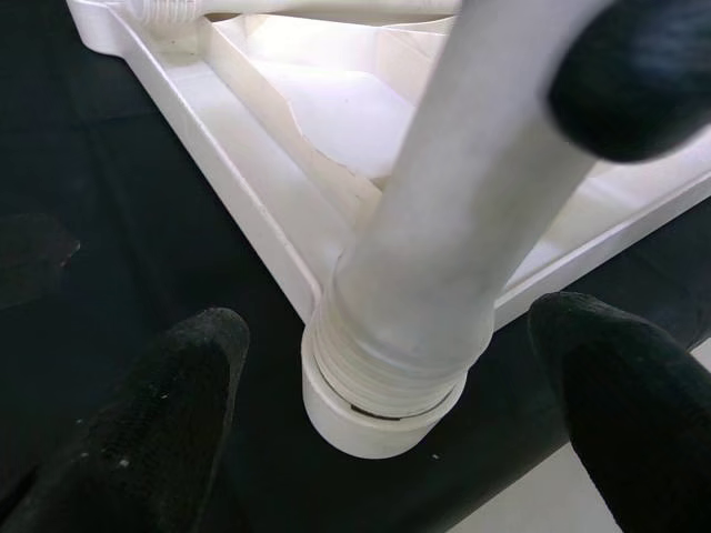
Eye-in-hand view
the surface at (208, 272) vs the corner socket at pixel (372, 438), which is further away The surface at (208, 272), I'd say.
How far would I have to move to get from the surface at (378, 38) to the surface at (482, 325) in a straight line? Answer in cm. Close to 30.7 centimetres.
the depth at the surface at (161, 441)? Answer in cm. It's 6.4 centimetres away.
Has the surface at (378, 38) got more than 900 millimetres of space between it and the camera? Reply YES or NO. NO
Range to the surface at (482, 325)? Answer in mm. The camera is 121 millimetres from the surface at (482, 325).
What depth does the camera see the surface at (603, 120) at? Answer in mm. The depth is 71 millimetres.
